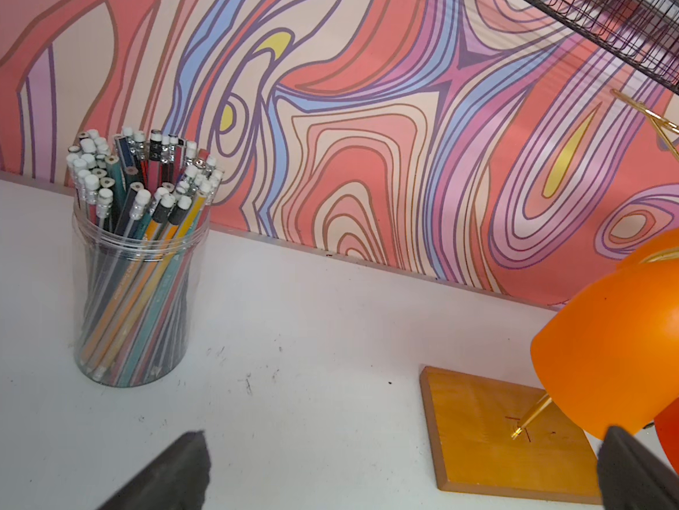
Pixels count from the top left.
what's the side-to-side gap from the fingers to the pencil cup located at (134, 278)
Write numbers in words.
Left: eighteen centimetres

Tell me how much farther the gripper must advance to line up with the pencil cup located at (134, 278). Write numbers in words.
Seventeen centimetres

